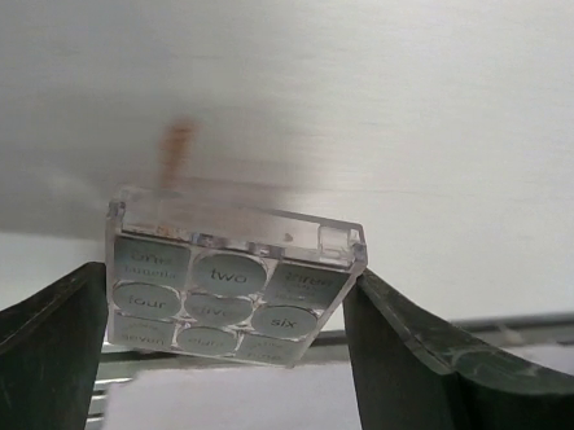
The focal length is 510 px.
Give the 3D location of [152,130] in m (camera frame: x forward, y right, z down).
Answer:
(0.131, -0.035, -0.022)

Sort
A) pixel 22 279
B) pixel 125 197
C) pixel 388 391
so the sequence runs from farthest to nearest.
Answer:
pixel 22 279
pixel 125 197
pixel 388 391

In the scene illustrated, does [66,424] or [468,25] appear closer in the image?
[66,424]

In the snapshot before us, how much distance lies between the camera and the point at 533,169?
0.191m

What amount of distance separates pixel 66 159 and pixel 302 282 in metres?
0.069

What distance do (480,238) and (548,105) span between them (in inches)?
2.78

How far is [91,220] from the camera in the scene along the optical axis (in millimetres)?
150

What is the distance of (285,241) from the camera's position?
0.123m

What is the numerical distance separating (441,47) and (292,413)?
266 mm

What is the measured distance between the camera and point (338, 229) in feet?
0.424

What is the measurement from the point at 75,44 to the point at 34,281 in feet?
0.302

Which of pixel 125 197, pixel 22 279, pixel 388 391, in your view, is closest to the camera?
pixel 388 391

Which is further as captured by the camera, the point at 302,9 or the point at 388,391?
the point at 302,9

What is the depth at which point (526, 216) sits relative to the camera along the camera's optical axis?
216 mm

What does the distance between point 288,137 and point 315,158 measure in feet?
0.044

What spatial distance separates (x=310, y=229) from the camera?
127 mm

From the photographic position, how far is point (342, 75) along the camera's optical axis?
0.134 meters

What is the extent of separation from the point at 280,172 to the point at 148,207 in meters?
0.051

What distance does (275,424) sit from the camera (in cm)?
34.3

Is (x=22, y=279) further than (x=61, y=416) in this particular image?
Yes

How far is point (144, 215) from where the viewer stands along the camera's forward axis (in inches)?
4.53

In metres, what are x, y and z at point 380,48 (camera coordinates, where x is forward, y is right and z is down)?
(0.131, 0.023, -0.042)

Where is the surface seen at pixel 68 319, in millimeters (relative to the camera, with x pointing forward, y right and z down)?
(103, -46, 22)
